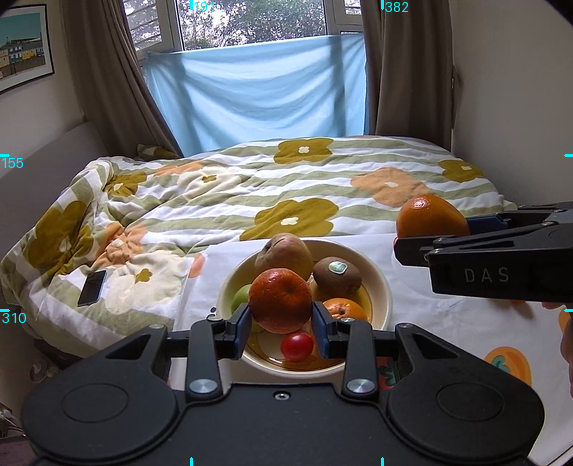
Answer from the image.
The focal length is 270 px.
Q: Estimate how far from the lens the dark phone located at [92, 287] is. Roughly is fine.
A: Roughly 641 mm
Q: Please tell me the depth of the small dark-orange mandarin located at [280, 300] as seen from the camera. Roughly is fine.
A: Roughly 137 mm
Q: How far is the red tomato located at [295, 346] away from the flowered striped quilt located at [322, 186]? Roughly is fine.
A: Roughly 720 mm
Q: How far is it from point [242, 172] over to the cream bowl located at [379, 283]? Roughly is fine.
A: Roughly 896 mm
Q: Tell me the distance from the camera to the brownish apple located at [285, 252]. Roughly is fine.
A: Roughly 294 mm
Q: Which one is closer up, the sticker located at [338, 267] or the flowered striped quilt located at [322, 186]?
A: The sticker
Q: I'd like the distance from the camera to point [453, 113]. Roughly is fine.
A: Roughly 1139 mm
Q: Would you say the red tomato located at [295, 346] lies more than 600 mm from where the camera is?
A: No
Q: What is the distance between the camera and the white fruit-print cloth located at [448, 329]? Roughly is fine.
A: Roughly 266 mm
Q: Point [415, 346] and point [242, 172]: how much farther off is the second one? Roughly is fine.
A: Roughly 992 mm
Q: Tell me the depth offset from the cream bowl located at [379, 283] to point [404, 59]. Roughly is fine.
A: Roughly 729 mm
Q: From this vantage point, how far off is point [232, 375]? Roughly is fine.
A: Roughly 261 mm
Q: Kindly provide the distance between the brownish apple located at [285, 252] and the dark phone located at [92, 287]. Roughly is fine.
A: Roughly 673 mm
